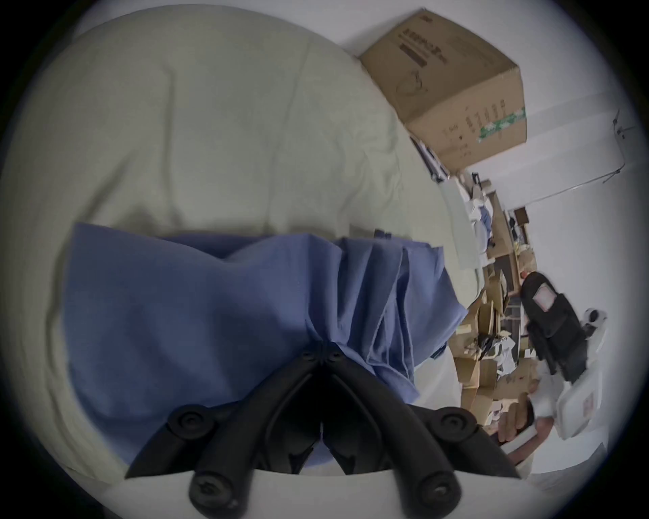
Operator: Can you tell how far the point at (354,362) is from the camera? Answer in a sentence.
Robot: The camera is 0.081 metres from the point at (354,362).
Operator: What's the depth to the point at (357,107)? Tell me briefly.
Robot: 0.305 metres, roughly.
Operator: For the point at (434,162) and the point at (297,231), whose distance to the camera is larger? Answer in a sentence.
Robot: The point at (434,162), it's more distant.
Operator: need distance the point at (434,162) to the point at (483,210)
Tell me briefly.
Robot: Just about 0.452 metres.
